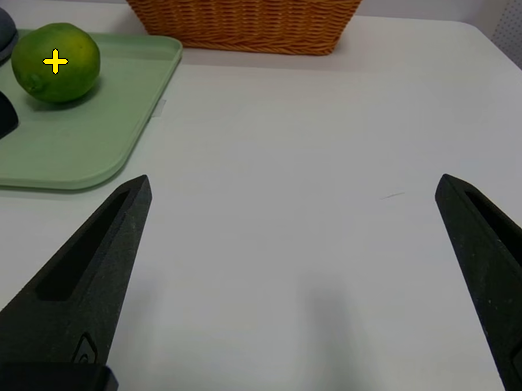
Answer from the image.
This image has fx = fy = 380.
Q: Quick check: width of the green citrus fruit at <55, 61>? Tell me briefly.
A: Close to 2.8 inches.
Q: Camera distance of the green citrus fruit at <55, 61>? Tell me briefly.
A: About 11.8 inches from the camera.
